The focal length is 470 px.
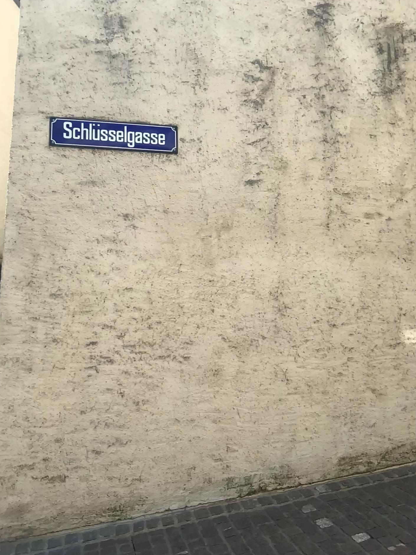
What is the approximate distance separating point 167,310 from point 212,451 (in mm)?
1010

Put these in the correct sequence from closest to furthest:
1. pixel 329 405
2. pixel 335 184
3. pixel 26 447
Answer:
pixel 26 447, pixel 329 405, pixel 335 184

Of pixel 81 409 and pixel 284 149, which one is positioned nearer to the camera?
pixel 81 409

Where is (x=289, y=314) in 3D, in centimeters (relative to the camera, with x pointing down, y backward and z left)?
(27, -347, -60)

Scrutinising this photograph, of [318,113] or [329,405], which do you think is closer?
[329,405]

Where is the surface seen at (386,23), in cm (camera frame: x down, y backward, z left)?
(-214, -397, -150)

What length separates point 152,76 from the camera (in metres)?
3.53

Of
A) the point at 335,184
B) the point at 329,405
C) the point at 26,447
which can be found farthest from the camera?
the point at 335,184

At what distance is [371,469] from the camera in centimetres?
342

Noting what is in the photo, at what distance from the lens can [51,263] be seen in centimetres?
318

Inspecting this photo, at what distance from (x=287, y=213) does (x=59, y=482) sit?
243 cm

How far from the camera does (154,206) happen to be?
3.38m

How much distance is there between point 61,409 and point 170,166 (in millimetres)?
1836

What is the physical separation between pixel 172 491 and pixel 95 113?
2.67 metres

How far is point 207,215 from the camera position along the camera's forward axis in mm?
3447

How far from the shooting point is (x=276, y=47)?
375 cm

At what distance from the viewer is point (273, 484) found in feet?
10.7

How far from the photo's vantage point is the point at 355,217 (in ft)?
12.1

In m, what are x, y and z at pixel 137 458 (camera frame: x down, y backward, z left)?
(1.19, -3.11, 0.47)

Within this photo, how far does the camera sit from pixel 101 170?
3.34m

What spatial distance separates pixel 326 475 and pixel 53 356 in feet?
6.85

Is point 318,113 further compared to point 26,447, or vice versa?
point 318,113

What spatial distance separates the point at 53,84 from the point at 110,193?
0.88m
